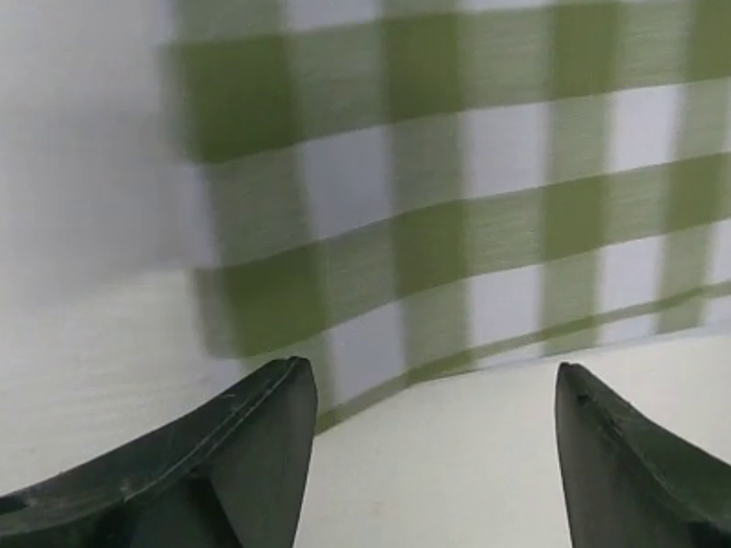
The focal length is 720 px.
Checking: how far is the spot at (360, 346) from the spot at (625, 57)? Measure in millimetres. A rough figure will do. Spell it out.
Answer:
one hundred twelve millimetres
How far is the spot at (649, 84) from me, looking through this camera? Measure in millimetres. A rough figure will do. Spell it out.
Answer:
two hundred four millimetres
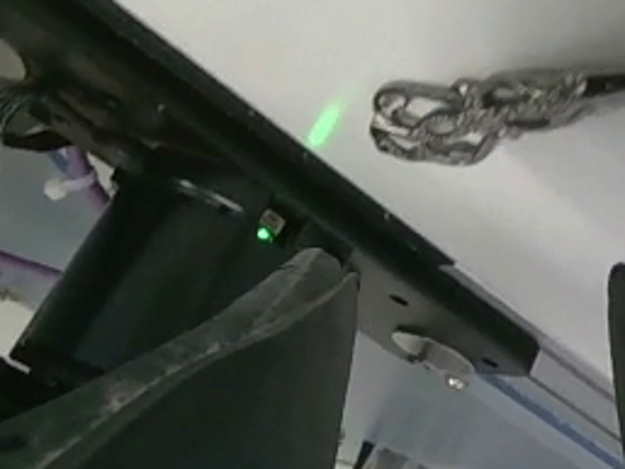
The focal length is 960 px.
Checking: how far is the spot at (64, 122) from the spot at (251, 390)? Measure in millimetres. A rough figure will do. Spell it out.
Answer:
two hundred three millimetres
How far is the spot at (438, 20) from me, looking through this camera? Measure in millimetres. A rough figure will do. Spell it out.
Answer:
one hundred fifty-nine millimetres
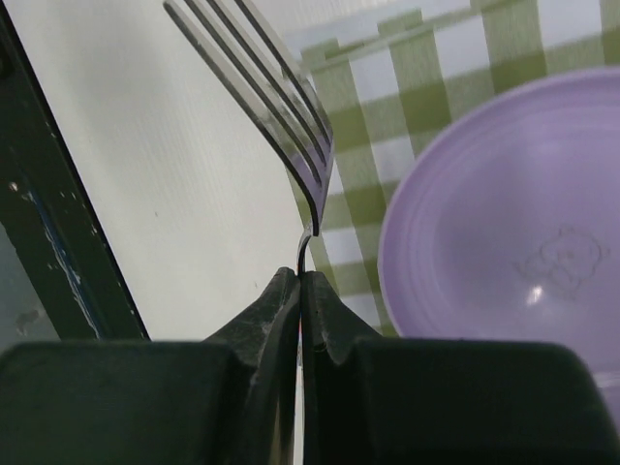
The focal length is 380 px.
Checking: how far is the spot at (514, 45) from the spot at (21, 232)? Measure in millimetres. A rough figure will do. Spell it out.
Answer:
four hundred sixty-two millimetres
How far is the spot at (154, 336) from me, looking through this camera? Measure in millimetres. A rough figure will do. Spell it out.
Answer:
three hundred seventy-six millimetres
